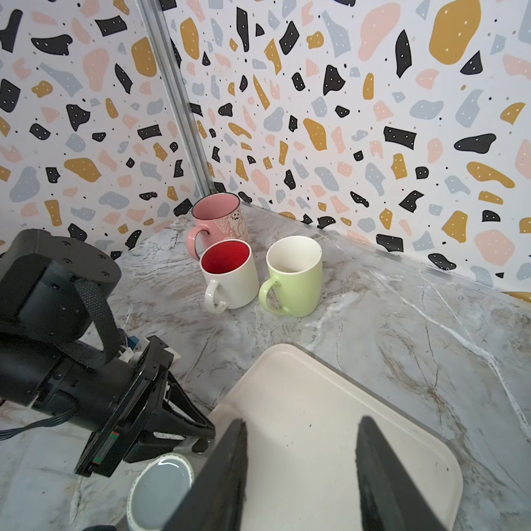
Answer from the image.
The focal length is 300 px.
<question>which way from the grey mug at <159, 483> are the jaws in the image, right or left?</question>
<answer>right</answer>
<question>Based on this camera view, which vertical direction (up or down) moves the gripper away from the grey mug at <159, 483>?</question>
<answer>up</answer>
